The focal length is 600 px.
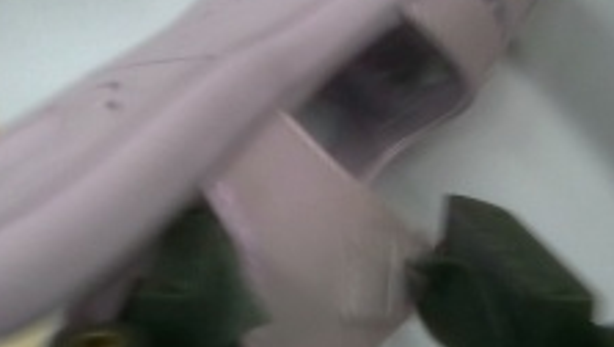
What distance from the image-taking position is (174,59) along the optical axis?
4.34 inches

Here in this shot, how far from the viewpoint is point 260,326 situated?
0.09m

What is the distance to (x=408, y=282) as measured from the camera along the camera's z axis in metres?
0.10

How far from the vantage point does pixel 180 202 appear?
0.302 feet

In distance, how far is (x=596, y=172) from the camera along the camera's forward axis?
0.527ft

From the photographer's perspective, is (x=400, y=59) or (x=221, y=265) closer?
(x=221, y=265)

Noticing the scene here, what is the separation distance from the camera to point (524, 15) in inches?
6.85

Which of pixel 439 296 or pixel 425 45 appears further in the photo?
pixel 425 45

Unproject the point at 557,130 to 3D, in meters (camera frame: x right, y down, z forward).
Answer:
(0.069, -0.012, 0.168)

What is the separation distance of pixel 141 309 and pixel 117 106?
4.1 centimetres

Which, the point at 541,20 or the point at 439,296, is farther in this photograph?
the point at 541,20

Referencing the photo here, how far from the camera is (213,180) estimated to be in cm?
9.6

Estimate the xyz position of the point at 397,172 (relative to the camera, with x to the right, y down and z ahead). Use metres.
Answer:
(0.024, 0.000, 0.164)

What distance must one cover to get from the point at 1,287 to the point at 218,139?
0.04 metres

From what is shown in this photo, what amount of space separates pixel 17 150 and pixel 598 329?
8.7 centimetres

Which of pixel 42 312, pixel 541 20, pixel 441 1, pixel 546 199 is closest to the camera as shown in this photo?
pixel 42 312

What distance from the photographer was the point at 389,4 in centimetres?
12.2

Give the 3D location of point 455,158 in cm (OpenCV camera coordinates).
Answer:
(4.0, -0.4, 16.6)

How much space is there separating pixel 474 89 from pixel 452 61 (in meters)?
0.02

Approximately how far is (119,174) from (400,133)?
0.295 feet

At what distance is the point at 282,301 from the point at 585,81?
12.7 cm

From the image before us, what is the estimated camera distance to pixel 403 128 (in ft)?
0.53

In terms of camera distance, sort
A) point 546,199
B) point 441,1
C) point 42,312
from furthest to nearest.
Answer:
point 546,199
point 441,1
point 42,312
